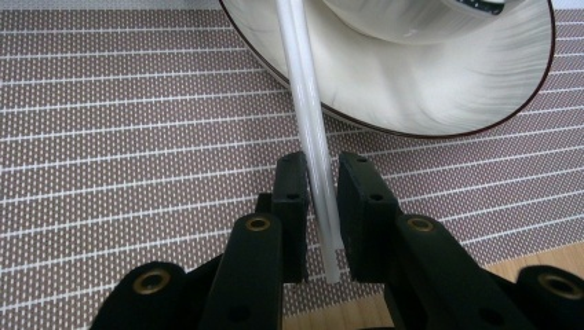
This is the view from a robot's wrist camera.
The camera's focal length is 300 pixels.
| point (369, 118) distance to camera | 14 centimetres |
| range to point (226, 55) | 15 centimetres |
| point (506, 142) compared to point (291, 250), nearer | Point (291, 250) |
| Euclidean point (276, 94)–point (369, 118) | 5 centimetres |
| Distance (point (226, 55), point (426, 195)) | 12 centimetres |
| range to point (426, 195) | 15 centimetres |
